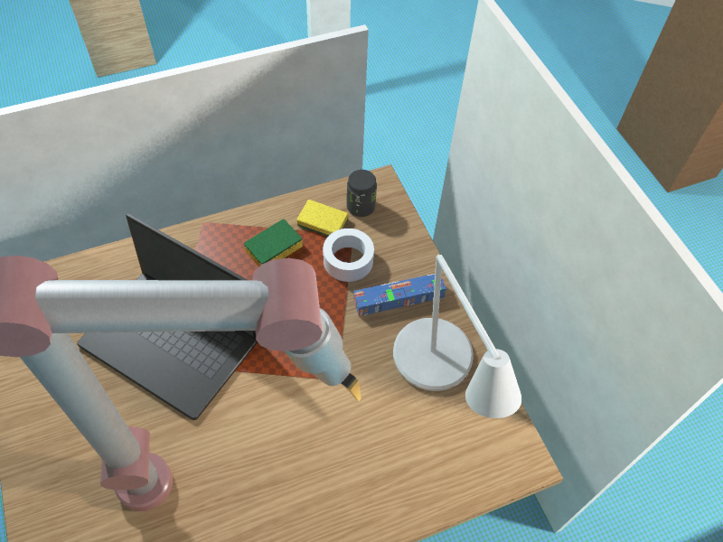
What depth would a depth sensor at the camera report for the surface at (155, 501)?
Somewhere near 1.29 m.
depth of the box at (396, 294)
I'd estimate 1.54 m.
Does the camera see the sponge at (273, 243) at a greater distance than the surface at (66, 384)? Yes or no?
Yes.
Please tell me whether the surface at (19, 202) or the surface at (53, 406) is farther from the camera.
Looks like the surface at (19, 202).
